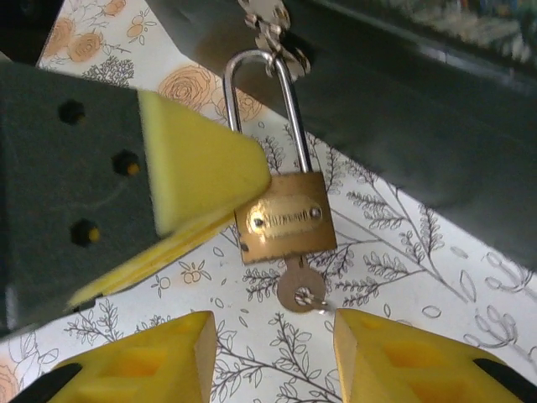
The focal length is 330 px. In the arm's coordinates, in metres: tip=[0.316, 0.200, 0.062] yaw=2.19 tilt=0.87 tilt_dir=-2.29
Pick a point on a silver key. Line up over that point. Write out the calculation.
Silver key: pixel (301, 290)
Going straight down, the gripper lands at: (303, 330)
Offset right in the image ≈ 0.008 m
Offset up in the image ≈ 0.011 m
Image right, in the arm's axes = (cos(yaw), sin(yaw)) = (cos(2.19), sin(2.19)) = (-0.580, 0.814)
Image up, in the arm's axes = (-sin(yaw), cos(yaw)) = (-0.814, -0.580)
Move = offset right * image right + offset up * image up = 0.008 * (-0.580, 0.814) + 0.011 * (-0.814, -0.580) = (-0.014, 0.000) m
Target = tip + move = (0.316, 0.200) + (-0.014, 0.000) = (0.302, 0.200) m
Distance to move = sqrt((-0.014)^2 + 0.000^2) = 0.014 m
Already lined up (within 0.02 m)? 0.014 < 0.02, so yes
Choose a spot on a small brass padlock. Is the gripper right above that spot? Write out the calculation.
Small brass padlock: pixel (285, 218)
Going straight down, the gripper lands at: (303, 330)
Offset right in the image ≈ 0.006 m (measured parallel to the ground, though from here the point appears left of the landing spot)
Offset up in the image ≈ 0.029 m
Image right, in the arm's axes = (cos(yaw), sin(yaw)) = (cos(2.19), sin(2.19)) = (-0.580, 0.814)
Image up, in the arm's axes = (-sin(yaw), cos(yaw)) = (-0.814, -0.580)
Move = offset right * image right + offset up * image up = 0.006 * (-0.580, 0.814) + 0.029 * (-0.814, -0.580) = (-0.027, -0.012) m
Target = tip + move = (0.316, 0.200) + (-0.027, -0.012) = (0.289, 0.188) m
Distance to move = sqrt((-0.027)^2 + (-0.012)^2) = 0.030 m
Lined up (within 0.02 m)? 0.030 >= 0.02, so no
